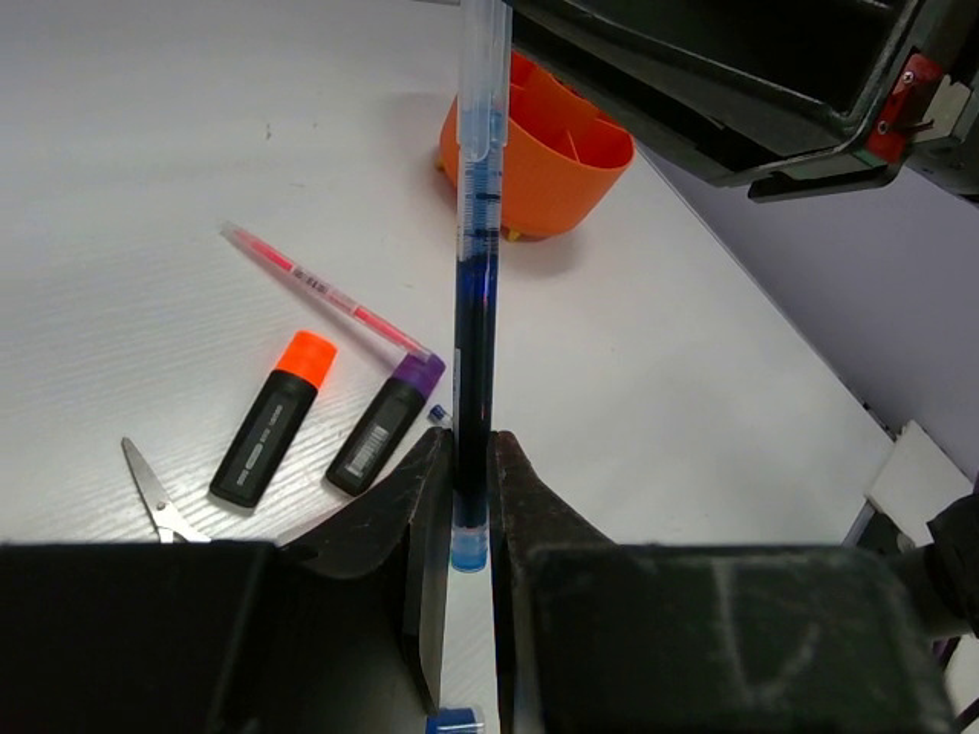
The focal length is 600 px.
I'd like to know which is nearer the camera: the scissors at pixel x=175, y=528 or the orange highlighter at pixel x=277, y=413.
scissors
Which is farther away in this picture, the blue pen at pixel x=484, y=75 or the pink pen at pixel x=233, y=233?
pink pen
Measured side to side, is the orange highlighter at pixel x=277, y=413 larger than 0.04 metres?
Nope
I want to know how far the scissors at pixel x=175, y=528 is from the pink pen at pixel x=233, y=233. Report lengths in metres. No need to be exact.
0.19
